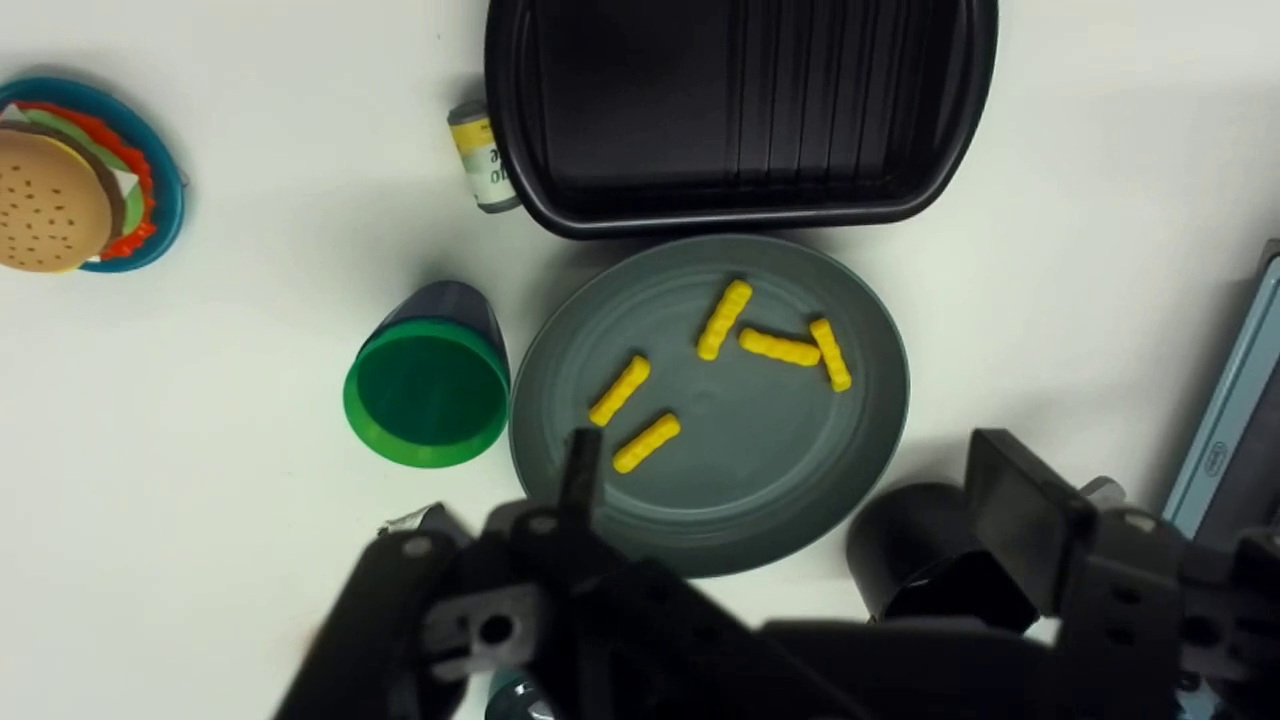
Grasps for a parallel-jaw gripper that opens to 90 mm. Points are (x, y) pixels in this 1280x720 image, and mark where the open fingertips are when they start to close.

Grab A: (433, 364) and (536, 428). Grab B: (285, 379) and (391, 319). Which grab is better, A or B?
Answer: A

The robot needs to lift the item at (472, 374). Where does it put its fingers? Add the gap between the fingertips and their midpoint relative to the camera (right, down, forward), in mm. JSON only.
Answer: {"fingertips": [[357, 335], [518, 378]], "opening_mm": 90, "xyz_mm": [-114, -2, 412]}

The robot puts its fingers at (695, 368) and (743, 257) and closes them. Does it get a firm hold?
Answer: No

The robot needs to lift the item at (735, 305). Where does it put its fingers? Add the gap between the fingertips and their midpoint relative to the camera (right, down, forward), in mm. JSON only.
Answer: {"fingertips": [[698, 307], [742, 323]], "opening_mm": 30, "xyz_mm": [48, -29, 454]}

